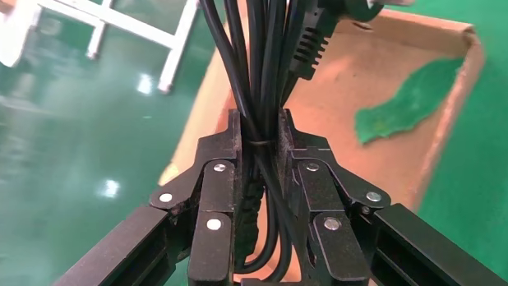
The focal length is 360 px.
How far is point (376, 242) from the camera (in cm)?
10.1
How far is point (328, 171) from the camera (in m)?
0.120
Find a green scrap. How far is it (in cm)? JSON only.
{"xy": [406, 103], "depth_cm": 28.7}
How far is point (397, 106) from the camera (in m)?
0.292
